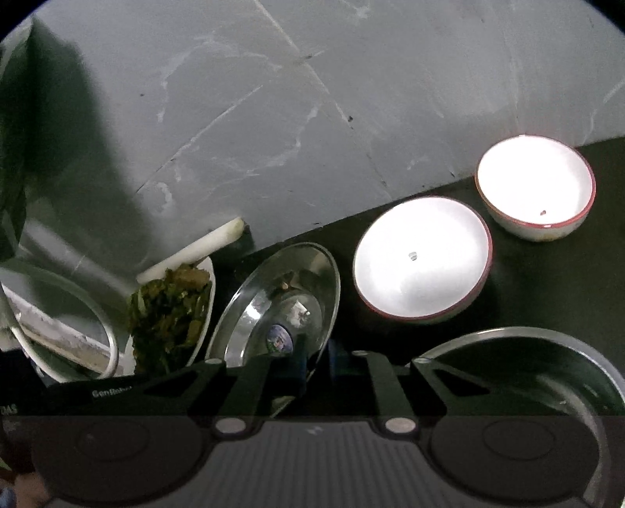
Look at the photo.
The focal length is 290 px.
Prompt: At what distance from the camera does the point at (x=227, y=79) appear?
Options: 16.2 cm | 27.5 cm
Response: 16.2 cm

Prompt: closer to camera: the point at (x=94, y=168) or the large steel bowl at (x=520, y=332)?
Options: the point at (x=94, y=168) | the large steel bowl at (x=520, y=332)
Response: the large steel bowl at (x=520, y=332)

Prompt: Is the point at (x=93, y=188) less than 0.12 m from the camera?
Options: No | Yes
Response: No

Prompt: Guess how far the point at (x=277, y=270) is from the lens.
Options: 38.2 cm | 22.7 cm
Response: 22.7 cm

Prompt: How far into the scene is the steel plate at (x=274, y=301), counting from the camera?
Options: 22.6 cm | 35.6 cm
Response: 22.6 cm

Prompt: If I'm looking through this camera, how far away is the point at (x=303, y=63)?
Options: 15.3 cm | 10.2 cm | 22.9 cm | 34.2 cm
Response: 15.3 cm

